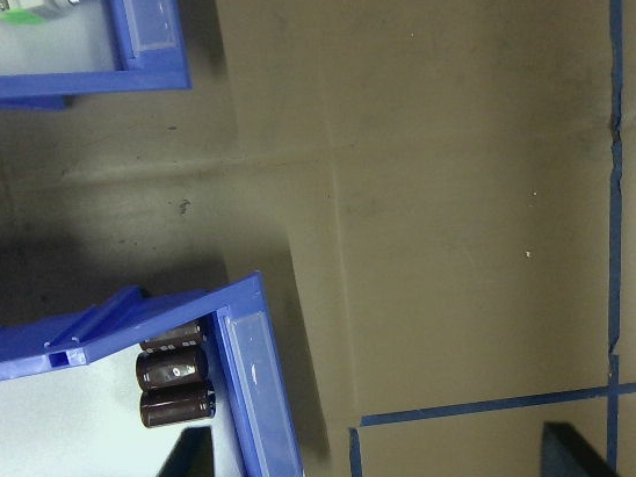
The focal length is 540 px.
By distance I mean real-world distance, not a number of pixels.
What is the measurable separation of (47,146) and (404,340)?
1.068 ft

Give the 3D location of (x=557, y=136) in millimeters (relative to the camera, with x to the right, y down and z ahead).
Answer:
(192, -82, 424)

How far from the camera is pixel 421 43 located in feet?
1.335

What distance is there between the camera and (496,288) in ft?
1.476

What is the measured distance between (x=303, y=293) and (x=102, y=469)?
227 mm

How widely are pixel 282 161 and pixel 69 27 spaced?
0.595 feet

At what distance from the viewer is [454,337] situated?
45.8 cm

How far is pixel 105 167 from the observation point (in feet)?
1.387

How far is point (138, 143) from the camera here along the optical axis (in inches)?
16.50

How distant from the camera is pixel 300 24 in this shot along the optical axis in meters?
0.403

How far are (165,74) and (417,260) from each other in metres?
0.238

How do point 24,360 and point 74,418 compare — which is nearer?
point 24,360

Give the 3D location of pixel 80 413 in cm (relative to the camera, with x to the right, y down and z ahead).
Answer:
(-19.5, 14.4, 44.7)

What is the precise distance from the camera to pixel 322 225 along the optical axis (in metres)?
0.435

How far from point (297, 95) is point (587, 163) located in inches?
9.45

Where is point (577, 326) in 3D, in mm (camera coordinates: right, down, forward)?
(226, 77, 459)

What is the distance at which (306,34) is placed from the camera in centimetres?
40.4

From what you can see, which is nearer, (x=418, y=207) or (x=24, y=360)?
(x=24, y=360)

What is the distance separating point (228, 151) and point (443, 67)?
0.587ft

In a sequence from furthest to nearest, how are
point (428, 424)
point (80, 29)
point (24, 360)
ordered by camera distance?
point (428, 424) → point (80, 29) → point (24, 360)

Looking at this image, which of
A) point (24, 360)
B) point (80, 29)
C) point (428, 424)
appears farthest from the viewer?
point (428, 424)

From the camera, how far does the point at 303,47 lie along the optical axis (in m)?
0.406

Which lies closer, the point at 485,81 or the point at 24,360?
the point at 24,360
